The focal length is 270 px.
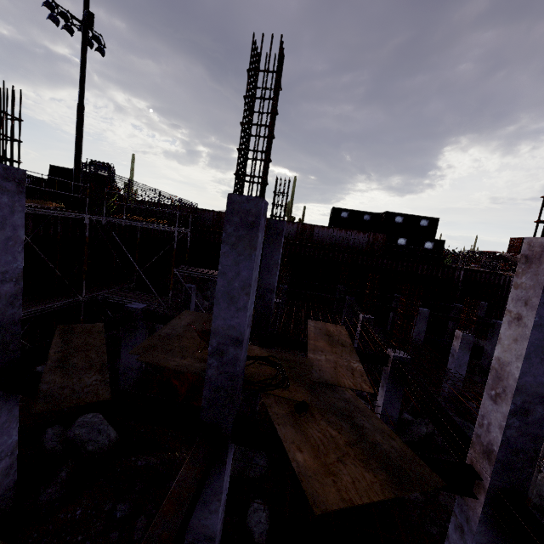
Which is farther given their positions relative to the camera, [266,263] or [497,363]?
[266,263]

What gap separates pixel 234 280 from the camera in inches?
182

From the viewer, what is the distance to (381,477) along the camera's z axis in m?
4.35

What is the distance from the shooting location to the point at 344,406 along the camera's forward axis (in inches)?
242

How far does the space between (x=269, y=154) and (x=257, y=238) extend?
5.19ft

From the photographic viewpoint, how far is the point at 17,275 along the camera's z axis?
5.68 m

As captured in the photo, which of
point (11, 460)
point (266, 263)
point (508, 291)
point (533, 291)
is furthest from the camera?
point (508, 291)

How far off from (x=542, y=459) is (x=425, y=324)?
514 inches

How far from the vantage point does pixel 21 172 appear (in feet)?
17.8

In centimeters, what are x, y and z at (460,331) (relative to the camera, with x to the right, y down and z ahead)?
(974, 310, 1408)

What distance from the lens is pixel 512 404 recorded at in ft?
14.2

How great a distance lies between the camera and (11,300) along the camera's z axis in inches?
222

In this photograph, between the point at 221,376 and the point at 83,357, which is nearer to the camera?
the point at 221,376

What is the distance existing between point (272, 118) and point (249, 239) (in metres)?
2.02

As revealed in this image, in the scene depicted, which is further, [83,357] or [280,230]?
[280,230]

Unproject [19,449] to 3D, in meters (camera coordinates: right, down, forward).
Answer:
(-7.34, 5.14, 7.89)

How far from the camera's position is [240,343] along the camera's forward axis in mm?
4742

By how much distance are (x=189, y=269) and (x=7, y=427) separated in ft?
27.9

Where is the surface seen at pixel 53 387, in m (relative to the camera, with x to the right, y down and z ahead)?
(-4.30, 2.26, 5.34)

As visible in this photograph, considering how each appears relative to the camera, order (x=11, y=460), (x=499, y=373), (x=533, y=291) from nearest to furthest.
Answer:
(x=533, y=291)
(x=499, y=373)
(x=11, y=460)

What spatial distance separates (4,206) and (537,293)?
30.9 ft

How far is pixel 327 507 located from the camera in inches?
147

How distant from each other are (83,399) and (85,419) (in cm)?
494
